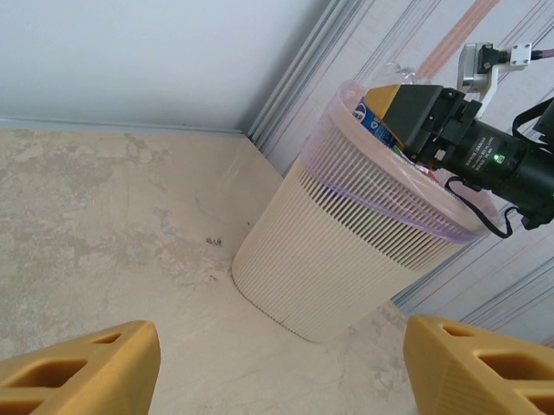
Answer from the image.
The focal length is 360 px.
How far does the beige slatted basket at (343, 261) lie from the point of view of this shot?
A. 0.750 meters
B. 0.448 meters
B. 0.448 meters
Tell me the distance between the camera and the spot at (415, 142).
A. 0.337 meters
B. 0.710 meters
A. 0.337 meters
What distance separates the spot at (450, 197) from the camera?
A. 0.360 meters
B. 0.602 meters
A. 0.360 meters
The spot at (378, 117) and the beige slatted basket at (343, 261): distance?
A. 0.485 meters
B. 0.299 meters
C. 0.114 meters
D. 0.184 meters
D. 0.184 meters
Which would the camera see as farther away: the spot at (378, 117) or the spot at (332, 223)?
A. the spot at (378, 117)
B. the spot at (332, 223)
B. the spot at (332, 223)
